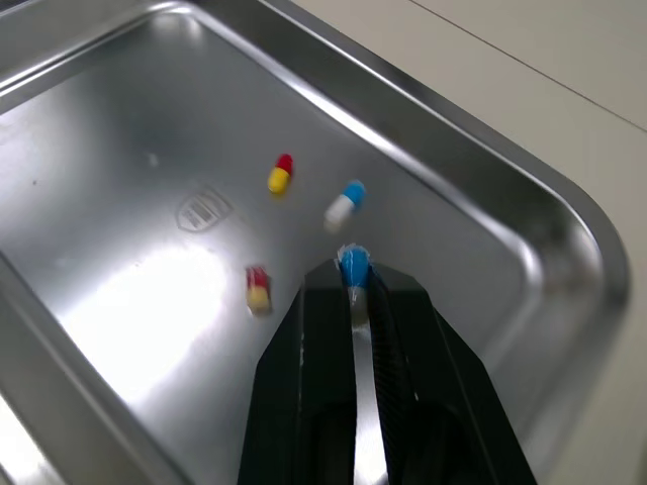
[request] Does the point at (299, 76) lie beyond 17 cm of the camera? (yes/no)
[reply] Yes
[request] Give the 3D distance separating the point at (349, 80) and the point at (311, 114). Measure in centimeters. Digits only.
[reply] 2.8
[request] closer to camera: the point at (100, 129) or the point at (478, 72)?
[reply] point at (100, 129)
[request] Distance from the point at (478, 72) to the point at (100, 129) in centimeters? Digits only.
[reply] 22.6
